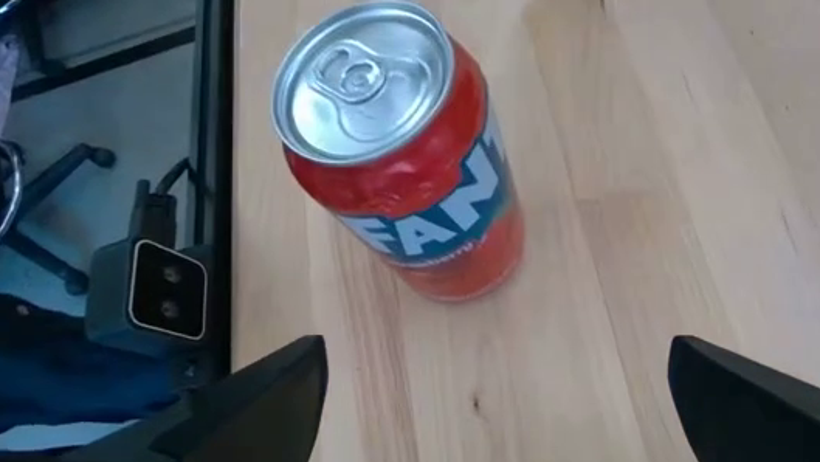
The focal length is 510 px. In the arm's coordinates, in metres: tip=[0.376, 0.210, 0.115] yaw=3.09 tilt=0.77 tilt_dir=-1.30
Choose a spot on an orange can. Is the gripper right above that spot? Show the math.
Orange can: at (410, 155)
Where the gripper would land: (561, 415)
Offset right in the picture ≈ -0.023 m
Offset up in the picture ≈ 0.055 m
Picture right, in the arm's axes = (cos(yaw), sin(yaw)) = (cos(3.09), sin(3.09)) = (-0.999, 0.052)
Picture up, in the arm's axes = (-sin(yaw), cos(yaw)) = (-0.052, -0.999)
Move = offset right × picture right + offset up × picture up = -0.023 × (-0.999, 0.052) + 0.055 × (-0.052, -0.999) = (0.020, -0.056) m
Target = tip + move = (0.376, 0.210) + (0.020, -0.056) = (0.396, 0.154) m
Length of the move = √(0.020² + (-0.056)²) = 0.059 m
Lined up (within 0.02 m)? 0.059 ≥ 0.02, so no
